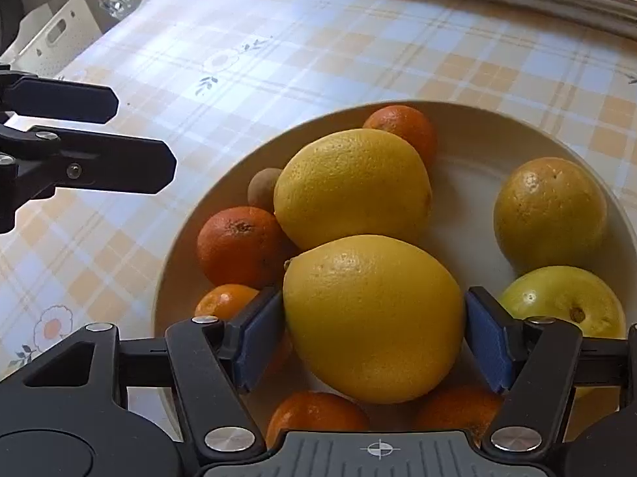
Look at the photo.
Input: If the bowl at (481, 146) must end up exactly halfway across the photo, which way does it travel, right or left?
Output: Left.
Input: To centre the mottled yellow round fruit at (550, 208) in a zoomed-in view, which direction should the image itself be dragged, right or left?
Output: Left.
